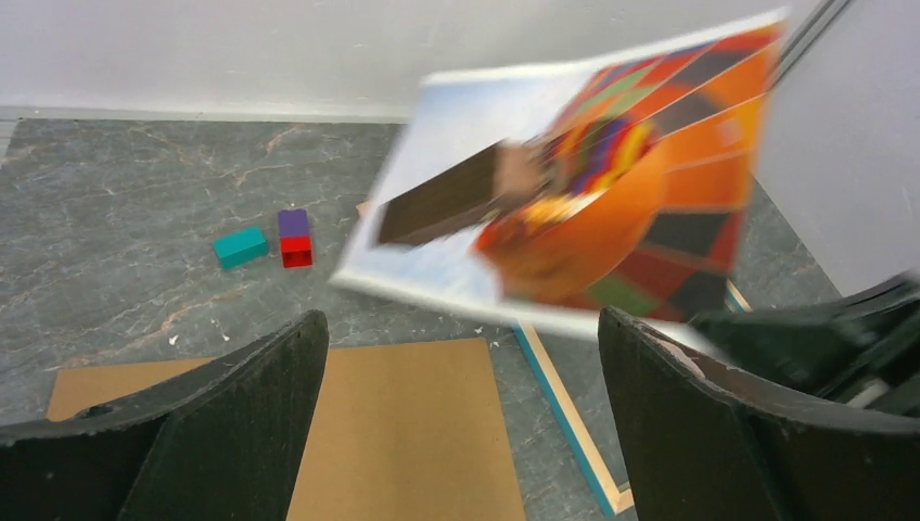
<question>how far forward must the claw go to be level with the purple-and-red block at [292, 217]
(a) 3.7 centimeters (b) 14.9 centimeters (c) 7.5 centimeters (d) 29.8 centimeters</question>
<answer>d</answer>
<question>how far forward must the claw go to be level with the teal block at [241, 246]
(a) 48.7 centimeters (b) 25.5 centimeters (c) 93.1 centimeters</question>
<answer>b</answer>
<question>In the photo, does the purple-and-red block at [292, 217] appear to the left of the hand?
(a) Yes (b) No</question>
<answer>a</answer>
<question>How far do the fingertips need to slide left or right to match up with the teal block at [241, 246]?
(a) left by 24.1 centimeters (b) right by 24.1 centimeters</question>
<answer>a</answer>
